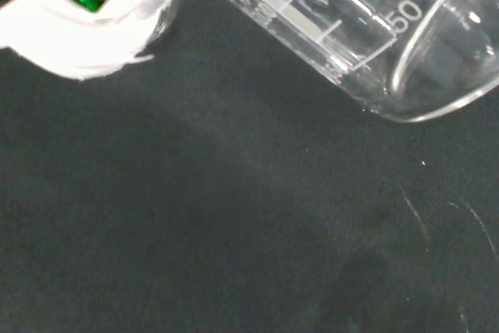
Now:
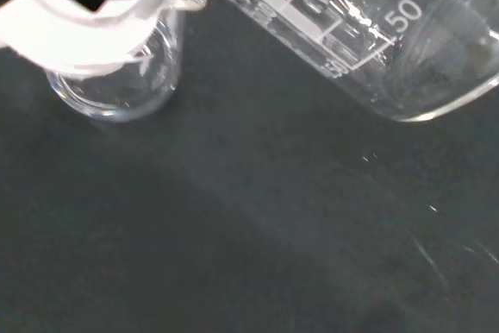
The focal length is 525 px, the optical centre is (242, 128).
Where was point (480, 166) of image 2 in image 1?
[471, 123]
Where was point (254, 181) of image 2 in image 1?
[253, 127]
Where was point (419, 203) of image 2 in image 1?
[410, 157]
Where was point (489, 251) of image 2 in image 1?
[470, 206]
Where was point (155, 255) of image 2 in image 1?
[151, 196]
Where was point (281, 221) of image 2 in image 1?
[277, 168]
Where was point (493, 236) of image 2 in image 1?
[475, 193]
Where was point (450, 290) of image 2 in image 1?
[431, 241]
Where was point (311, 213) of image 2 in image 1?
[307, 162]
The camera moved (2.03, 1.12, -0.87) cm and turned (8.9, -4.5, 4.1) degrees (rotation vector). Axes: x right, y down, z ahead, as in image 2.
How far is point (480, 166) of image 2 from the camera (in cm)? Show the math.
In image 1: (471, 123)
Lens distortion: small
With the camera's turn undone = (471, 123) rotated by (-8.9, 4.5, -4.1) degrees = (526, 188)
Parallax in x = 526 − 480 = 46 px
Pixels from centre = 526 − 242 = 284 px
Depth = (focal length × move right − pixels from centre × move ahead) / parallax = (525 × 2.03 − 284 × (-0.87)) / 46 = (1065.75 − (-247.08)) / 46 = 1312.83 / 46 = 28.5 cm
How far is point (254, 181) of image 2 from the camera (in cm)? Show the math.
In image 1: (253, 127)
Lens distortion: small
With the camera's turn undone = (253, 127) rotated by (-8.9, 4.5, -4.1) degrees = (298, 207)
Parallax in x = 298 − 254 = 44 px
Pixels from centre = 298 − 242 = 56 px
Depth = (focal length × move right − pixels from centre × move ahead) / parallax = (525 × 2.03 − 56 × (-0.87)) / 44 = (1065.75 − (-48.72)) / 44 = 1114.47 / 44 = 25.3 cm
